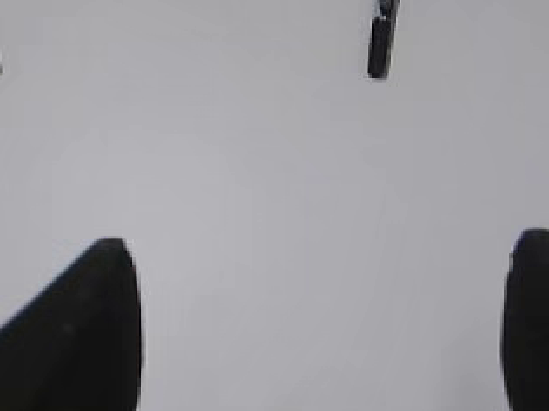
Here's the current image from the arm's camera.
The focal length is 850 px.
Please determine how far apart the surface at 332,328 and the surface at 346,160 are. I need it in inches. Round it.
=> 3
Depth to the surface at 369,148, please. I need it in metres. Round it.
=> 0.37
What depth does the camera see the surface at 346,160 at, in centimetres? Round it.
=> 36
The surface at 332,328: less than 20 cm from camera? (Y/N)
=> N
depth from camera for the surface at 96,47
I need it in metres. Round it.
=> 0.40
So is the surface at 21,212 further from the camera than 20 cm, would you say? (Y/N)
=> Y
